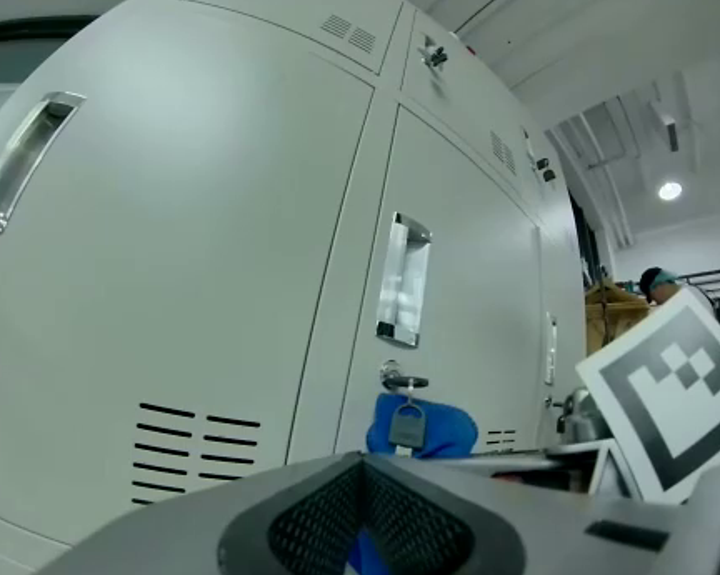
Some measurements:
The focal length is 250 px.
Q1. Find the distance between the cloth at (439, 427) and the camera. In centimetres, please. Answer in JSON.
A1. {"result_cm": 13.2}

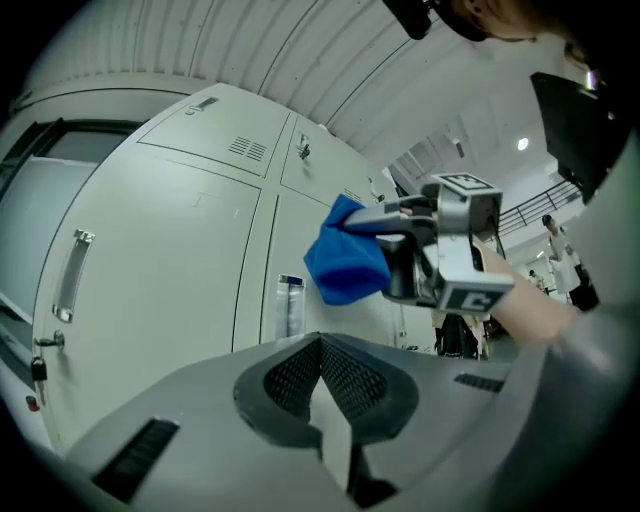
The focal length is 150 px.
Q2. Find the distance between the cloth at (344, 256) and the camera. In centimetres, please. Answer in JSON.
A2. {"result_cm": 13.8}

